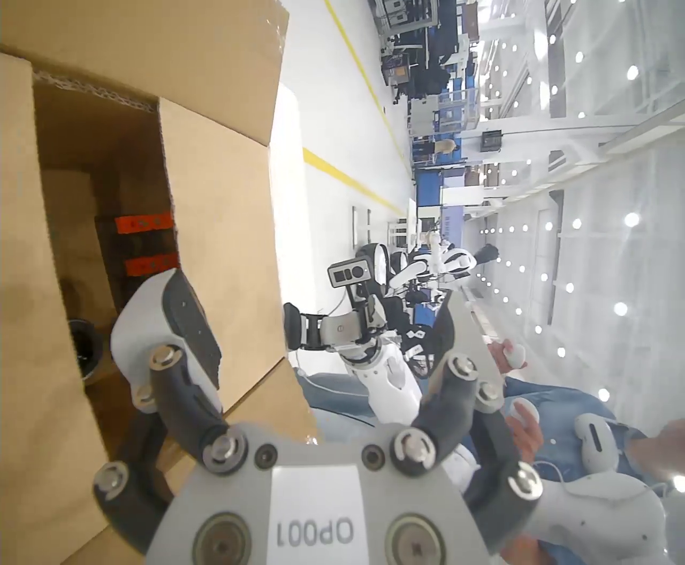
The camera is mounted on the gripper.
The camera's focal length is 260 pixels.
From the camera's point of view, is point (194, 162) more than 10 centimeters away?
Yes
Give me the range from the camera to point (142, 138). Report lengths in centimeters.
19.1
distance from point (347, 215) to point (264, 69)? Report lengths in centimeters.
268.2
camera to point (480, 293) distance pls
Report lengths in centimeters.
755.8
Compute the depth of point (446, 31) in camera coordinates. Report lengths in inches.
146.8
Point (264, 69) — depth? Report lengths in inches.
8.5
